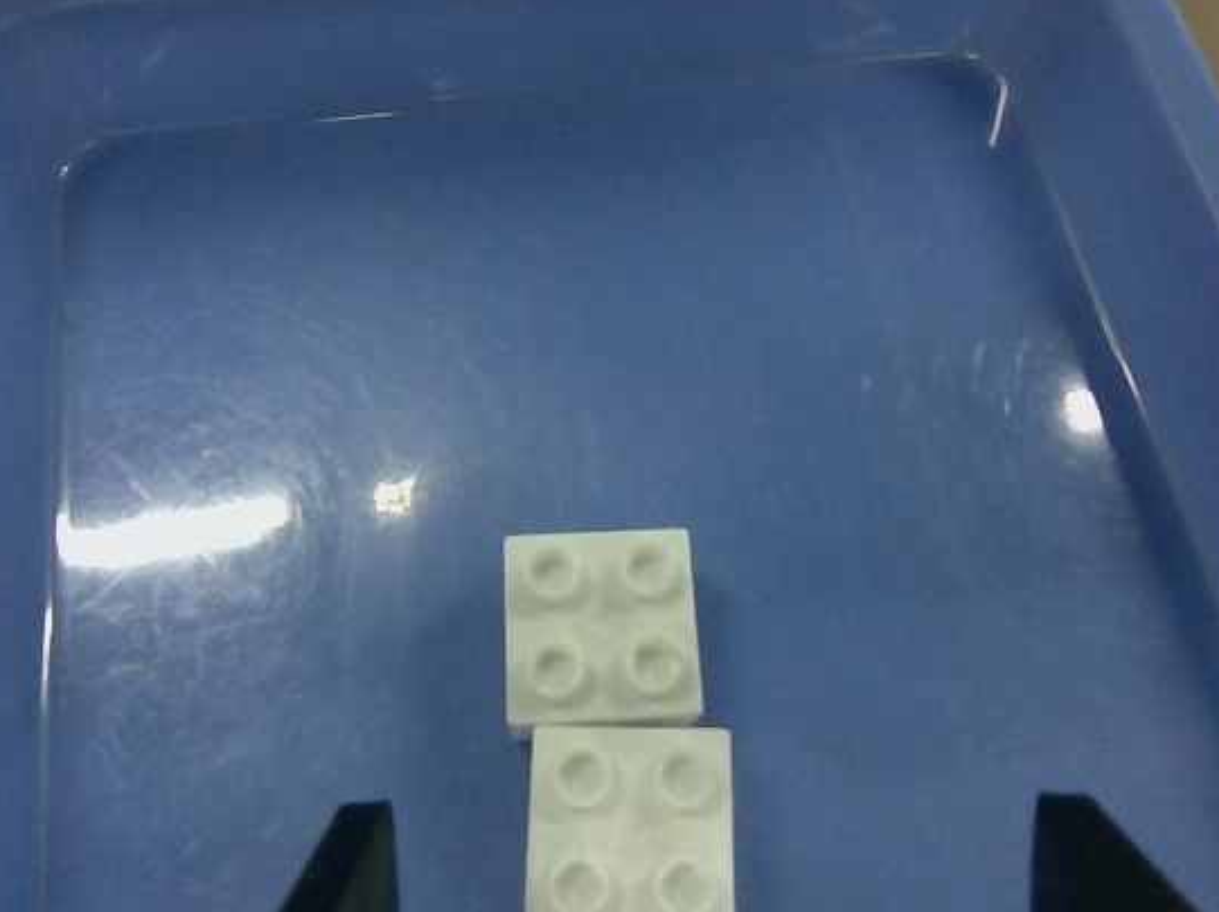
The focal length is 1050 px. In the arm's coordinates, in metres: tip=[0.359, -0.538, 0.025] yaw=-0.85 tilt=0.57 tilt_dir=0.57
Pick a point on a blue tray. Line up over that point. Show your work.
Blue tray: pixel (834, 242)
Where the gripper would land: (702, 827)
Gap right in the image ≈ 0.037 m
Gap up in the image ≈ 0.124 m
Image right, in the arm's axes = (cos(yaw), sin(yaw)) = (cos(-0.85), sin(-0.85)) = (0.660, -0.751)
Image up, in the arm's axes = (-sin(yaw), cos(yaw)) = (0.751, 0.660)
Move = gap right × image right + gap up × image up = 0.037 × (0.660, -0.751) + 0.124 × (0.751, 0.660) = (0.118, 0.054) m
New position = tip + move = (0.359, -0.538) + (0.118, 0.054) = (0.477, -0.484) m
Distance to move = √(0.118² + 0.054²) = 0.130 m
Already lined up (within 0.02 m)? 0.130 ≥ 0.02, so no
